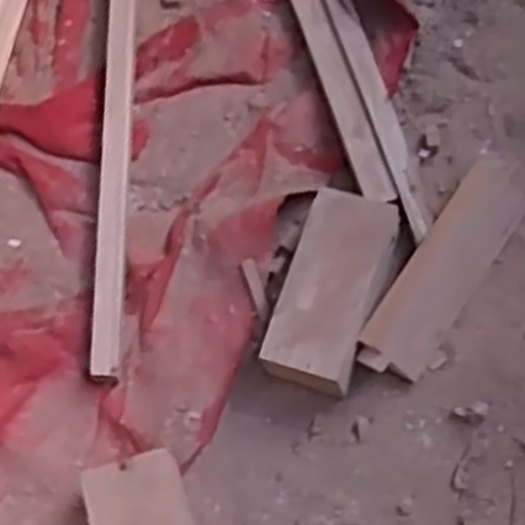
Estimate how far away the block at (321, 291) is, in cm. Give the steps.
Edges: (367, 198), (300, 383)
Real size ~ 27.5 cm
Apparent size = sqrt((367 - 300)**2 + (383 - 198)**2) = 197 px
Focal length ~ 900 px
Depth = focal length * real size / apparent size = 900 * 27.5 / 197 = 125.6 cm
